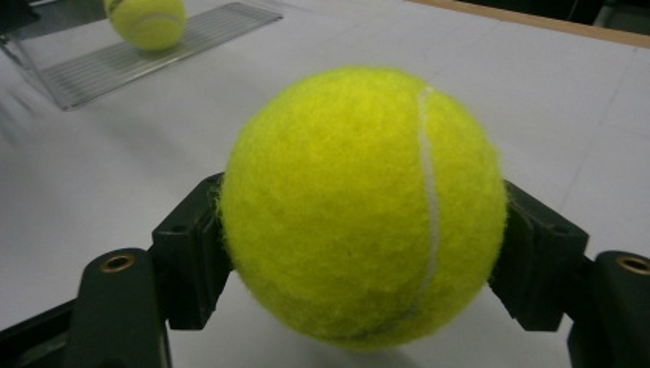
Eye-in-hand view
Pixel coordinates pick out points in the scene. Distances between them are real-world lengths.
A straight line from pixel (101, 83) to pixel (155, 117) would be 3 inches long.
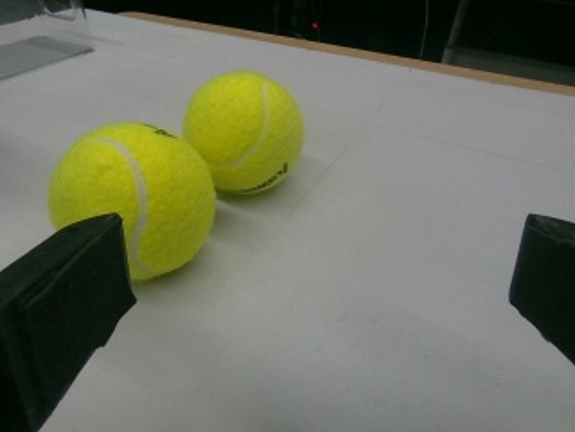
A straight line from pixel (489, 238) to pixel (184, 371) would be 6 inches long.
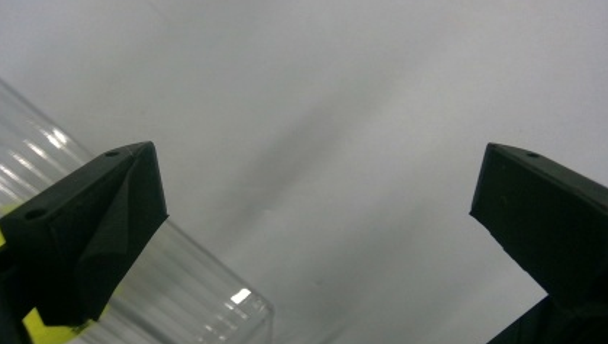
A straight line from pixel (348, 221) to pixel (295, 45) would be 4 inches long.
